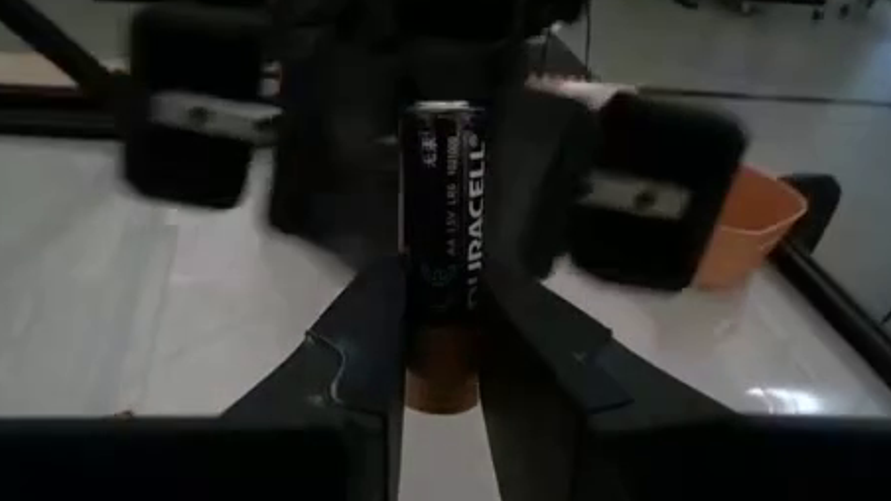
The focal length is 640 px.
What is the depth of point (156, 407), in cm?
33.7
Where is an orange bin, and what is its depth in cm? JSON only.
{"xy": [763, 208], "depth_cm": 49.2}
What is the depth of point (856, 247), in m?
1.98
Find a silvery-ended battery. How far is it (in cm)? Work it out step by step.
Location: (442, 123)
Opposite edges: (443, 101), (443, 320)
Span in the image = 320 - 101 = 219 px
True span ~ 3.3 cm
Distance from the camera = focal length * true span / span in the image = 640 * 3.3 / 219 = 9.6 cm
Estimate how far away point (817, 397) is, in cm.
38.7
